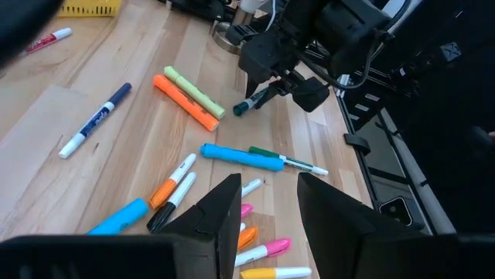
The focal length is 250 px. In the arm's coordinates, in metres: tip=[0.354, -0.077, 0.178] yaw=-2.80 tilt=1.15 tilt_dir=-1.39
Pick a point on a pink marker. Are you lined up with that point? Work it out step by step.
Pink marker: at (275, 247)
Spot straight below the gripper: below the picture
Offset right in the picture ≈ 0.087 m
Offset up in the picture ≈ 0.051 m
Picture right, in the arm's axes = (cos(yaw), sin(yaw)) = (cos(-2.80), sin(-2.80)) = (-0.942, -0.335)
Picture up, in the arm's axes = (-sin(yaw), cos(yaw)) = (0.335, -0.942)
Move = offset right × picture right + offset up × picture up = 0.087 × (-0.942, -0.335) + 0.051 × (0.335, -0.942) = (-0.065, -0.077) m
Target = tip + move = (0.354, -0.077) + (-0.065, -0.077) = (0.289, -0.154) m
Length of the move = √((-0.065)² + (-0.077)²) = 0.101 m
Lined up (within 0.02 m)? 0.101 ≥ 0.02, so no
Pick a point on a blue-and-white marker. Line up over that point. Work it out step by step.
Blue-and-white marker: at (100, 115)
Spot straight below the gripper: below the picture
Offset right in the picture ≈ -0.146 m
Offset up in the picture ≈ 0.173 m
Picture right, in the arm's axes = (cos(yaw), sin(yaw)) = (cos(-2.80), sin(-2.80)) = (-0.942, -0.335)
Picture up, in the arm's axes = (-sin(yaw), cos(yaw)) = (0.335, -0.942)
Move = offset right × picture right + offset up × picture up = -0.146 × (-0.942, -0.335) + 0.173 × (0.335, -0.942) = (0.195, -0.114) m
Target = tip + move = (0.354, -0.077) + (0.195, -0.114) = (0.549, -0.191) m
Length of the move = √(0.195² + (-0.114)²) = 0.226 m
Lined up before moving (within 0.02 m)? 0.226 ≥ 0.02, so no
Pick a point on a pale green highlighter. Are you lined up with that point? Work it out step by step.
Pale green highlighter: at (212, 107)
Spot straight below the gripper: below the picture
Offset right in the picture ≈ -0.014 m
Offset up in the picture ≈ 0.239 m
Picture right, in the arm's axes = (cos(yaw), sin(yaw)) = (cos(-2.80), sin(-2.80)) = (-0.942, -0.335)
Picture up, in the arm's axes = (-sin(yaw), cos(yaw)) = (0.335, -0.942)
Move = offset right × picture right + offset up × picture up = -0.014 × (-0.942, -0.335) + 0.239 × (0.335, -0.942) = (0.093, -0.220) m
Target = tip + move = (0.354, -0.077) + (0.093, -0.220) = (0.447, -0.297) m
Length of the move = √(0.093² + (-0.220)²) = 0.239 m
Lined up (within 0.02 m)? 0.239 ≥ 0.02, so no
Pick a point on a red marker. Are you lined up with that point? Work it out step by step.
Red marker: at (64, 32)
Spot straight below the gripper: below the picture
Offset right in the picture ≈ -0.247 m
Offset up in the picture ≈ 0.305 m
Picture right, in the arm's axes = (cos(yaw), sin(yaw)) = (cos(-2.80), sin(-2.80)) = (-0.942, -0.335)
Picture up, in the arm's axes = (-sin(yaw), cos(yaw)) = (0.335, -0.942)
Move = offset right × picture right + offset up × picture up = -0.247 × (-0.942, -0.335) + 0.305 × (0.335, -0.942) = (0.335, -0.205) m
Target = tip + move = (0.354, -0.077) + (0.335, -0.205) = (0.689, -0.282) m
Length of the move = √(0.335² + (-0.205)²) = 0.393 m
Lined up (within 0.02 m)? 0.393 ≥ 0.02, so no
